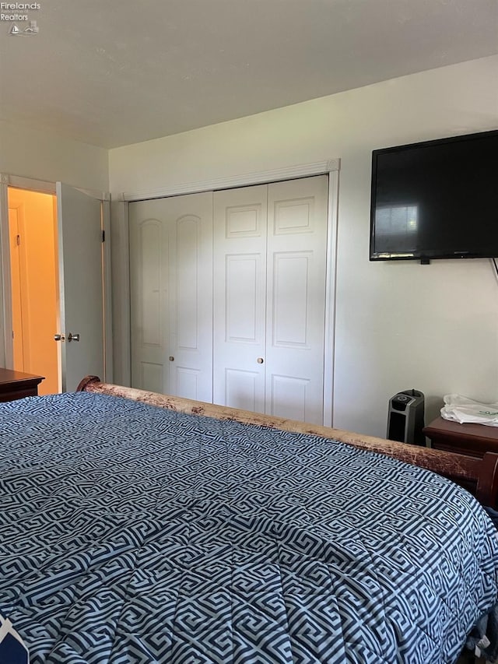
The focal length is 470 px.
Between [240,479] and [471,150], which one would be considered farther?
[471,150]

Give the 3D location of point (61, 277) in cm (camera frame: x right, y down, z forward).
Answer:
(-134, -39, 335)

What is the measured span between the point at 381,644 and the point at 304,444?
81cm

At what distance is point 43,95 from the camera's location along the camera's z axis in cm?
278

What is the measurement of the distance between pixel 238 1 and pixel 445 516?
1.92 metres

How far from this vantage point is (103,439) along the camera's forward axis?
159 centimetres

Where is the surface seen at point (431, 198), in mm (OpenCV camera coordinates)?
(905, -660, 2318)

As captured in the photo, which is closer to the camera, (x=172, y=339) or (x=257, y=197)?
(x=257, y=197)

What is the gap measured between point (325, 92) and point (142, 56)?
1.06 meters

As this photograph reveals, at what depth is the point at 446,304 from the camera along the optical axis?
7.98 ft

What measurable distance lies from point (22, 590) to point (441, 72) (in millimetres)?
2732

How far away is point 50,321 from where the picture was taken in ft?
15.9

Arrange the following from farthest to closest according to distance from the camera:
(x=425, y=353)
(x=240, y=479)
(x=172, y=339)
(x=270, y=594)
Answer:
1. (x=172, y=339)
2. (x=425, y=353)
3. (x=240, y=479)
4. (x=270, y=594)

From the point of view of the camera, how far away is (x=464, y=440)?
1.96 meters

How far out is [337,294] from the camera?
9.27 feet

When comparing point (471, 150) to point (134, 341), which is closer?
point (471, 150)

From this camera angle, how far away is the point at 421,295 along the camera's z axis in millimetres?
2508

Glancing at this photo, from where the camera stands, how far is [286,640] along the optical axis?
2.28ft

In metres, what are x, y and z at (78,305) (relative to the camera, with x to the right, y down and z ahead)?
(-1.30, -0.20, 3.55)

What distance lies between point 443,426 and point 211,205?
88.0 inches

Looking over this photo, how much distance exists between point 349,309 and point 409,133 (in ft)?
3.29

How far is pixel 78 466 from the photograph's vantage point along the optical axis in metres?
1.35

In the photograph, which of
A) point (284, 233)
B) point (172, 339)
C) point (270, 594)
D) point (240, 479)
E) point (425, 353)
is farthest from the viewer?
point (172, 339)
